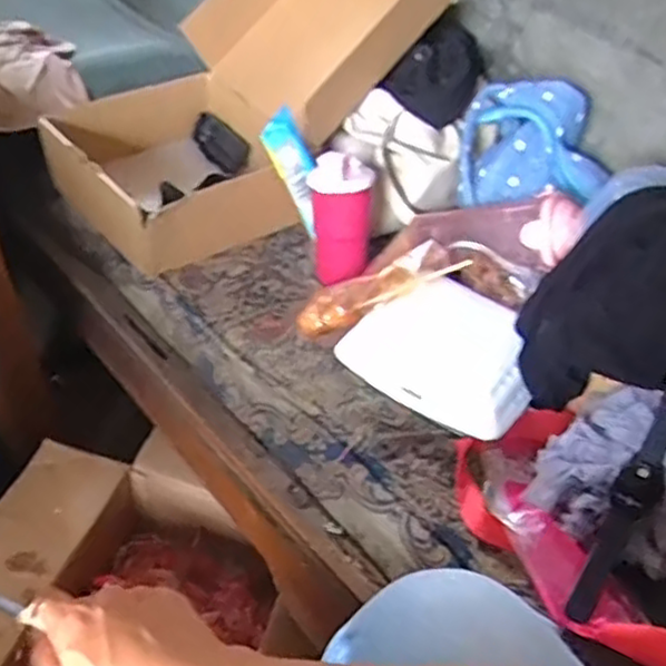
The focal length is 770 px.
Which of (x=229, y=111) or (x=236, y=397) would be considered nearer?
(x=236, y=397)

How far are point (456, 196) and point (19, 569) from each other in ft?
2.246

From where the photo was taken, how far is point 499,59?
3.461 feet

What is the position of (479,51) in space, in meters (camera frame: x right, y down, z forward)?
(0.198, -0.381, 1.075)

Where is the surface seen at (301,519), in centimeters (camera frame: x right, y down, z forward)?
(-3.0, 17.7, 71.6)

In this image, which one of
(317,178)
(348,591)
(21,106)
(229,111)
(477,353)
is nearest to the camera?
(348,591)

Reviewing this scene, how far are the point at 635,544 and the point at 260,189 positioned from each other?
570 mm

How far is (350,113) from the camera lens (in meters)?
0.938

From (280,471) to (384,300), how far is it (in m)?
0.208

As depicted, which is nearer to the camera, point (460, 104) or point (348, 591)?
point (348, 591)

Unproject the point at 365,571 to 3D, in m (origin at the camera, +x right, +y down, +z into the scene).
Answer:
(0.029, 0.214, 0.675)

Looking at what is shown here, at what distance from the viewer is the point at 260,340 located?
81.1cm

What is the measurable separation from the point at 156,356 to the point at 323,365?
0.200m

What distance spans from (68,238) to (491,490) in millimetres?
631

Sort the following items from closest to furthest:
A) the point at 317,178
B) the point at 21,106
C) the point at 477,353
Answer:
the point at 477,353 < the point at 317,178 < the point at 21,106

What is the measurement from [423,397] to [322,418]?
10.0 centimetres

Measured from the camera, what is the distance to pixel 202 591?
35.53 inches

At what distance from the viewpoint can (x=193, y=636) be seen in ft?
1.292

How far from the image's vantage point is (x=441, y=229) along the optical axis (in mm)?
906

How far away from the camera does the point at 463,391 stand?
724 millimetres

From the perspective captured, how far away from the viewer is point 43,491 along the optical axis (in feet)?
2.968

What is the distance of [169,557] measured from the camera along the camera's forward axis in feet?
3.169

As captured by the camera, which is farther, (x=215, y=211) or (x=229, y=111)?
(x=229, y=111)
